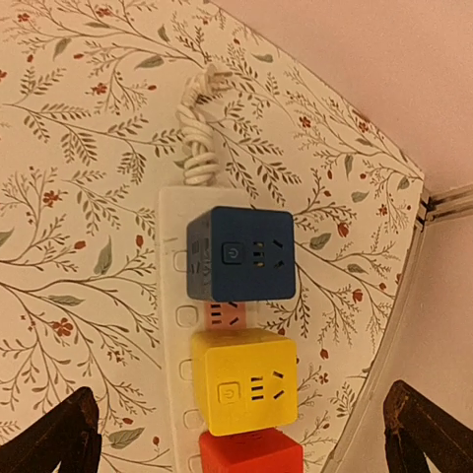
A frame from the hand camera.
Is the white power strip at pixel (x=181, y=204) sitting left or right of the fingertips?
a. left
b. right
a

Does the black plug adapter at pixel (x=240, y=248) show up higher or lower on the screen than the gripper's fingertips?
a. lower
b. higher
b

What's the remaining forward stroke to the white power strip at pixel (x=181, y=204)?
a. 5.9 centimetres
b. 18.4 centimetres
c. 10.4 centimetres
b

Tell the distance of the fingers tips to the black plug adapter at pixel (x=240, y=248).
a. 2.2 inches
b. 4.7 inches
b

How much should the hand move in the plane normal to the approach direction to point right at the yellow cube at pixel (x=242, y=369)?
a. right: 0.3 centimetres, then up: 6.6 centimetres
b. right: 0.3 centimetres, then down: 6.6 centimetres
b

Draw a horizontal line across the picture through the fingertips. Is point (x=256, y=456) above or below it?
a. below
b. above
a

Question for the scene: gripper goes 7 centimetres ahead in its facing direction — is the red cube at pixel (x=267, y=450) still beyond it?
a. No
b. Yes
a

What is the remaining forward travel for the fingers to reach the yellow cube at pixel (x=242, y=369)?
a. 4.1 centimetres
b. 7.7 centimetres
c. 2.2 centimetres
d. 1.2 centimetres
b

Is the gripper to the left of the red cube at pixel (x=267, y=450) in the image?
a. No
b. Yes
b

